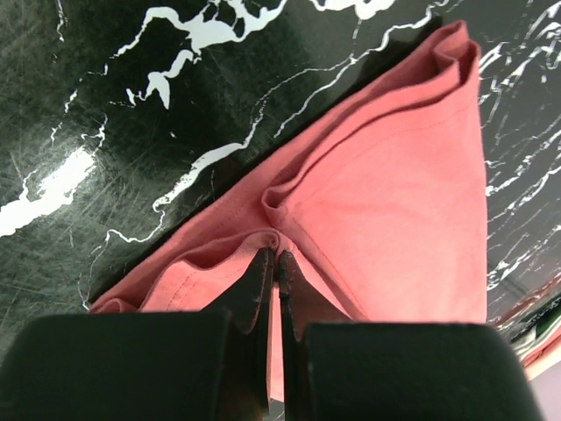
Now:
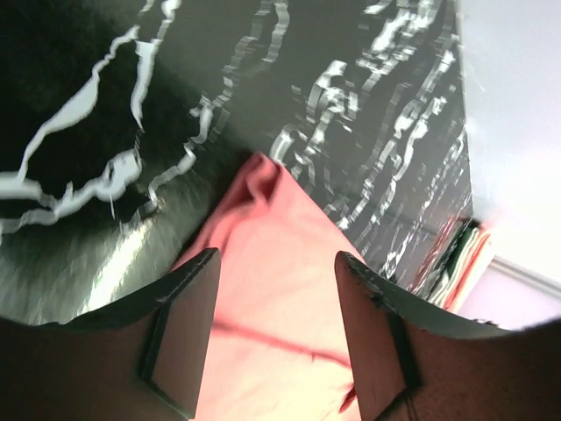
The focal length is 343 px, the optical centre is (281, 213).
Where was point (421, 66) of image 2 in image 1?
out of view
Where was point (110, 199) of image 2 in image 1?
[359, 22]
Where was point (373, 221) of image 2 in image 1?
[509, 209]
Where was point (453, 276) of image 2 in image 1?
[541, 337]
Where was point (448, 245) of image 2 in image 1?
[549, 299]
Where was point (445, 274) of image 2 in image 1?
[533, 330]
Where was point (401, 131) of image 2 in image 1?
out of view
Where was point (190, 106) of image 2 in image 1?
out of view
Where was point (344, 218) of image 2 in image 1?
[490, 185]
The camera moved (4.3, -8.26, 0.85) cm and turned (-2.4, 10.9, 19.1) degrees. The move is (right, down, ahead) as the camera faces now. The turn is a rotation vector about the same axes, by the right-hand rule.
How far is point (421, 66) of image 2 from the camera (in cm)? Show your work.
Match in image 1: out of view, so can't triangulate
Estimated depth ≈ 27.3 cm
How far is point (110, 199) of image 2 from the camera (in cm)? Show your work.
Match in image 1: (359, 22)
Lens distortion: small
With the camera's turn undone = (359, 22) rotated by (2.4, -10.9, -19.1) degrees = (225, 0)
Disparity in y = 0 - 199 = -199 px
Pixels from centre = 0 - 213 = -213 px
Depth = (focal length × move down - pixels from centre × move ahead) / disparity = (343 × (-8.26) - (-213) × 0.85) / (-199) = (-2833.18 - (-181.05)) / (-199) = -2652.13 / (-199) = 13.3 cm
